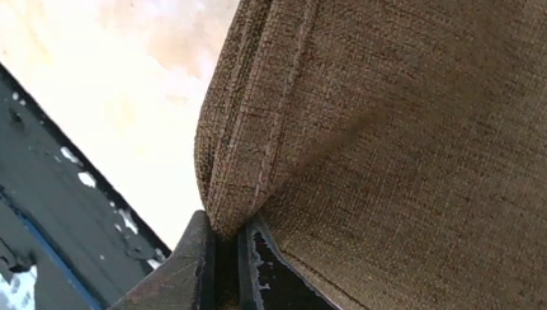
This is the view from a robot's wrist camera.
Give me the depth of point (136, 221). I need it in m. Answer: That's 0.269 m.
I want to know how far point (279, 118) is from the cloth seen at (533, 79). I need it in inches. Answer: Approximately 3.0 in.
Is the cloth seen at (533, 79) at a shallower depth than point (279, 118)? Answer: no
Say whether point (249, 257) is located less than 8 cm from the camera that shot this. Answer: no
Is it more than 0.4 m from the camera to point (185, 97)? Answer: no
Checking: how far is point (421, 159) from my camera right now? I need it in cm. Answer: That's 16.3 cm.
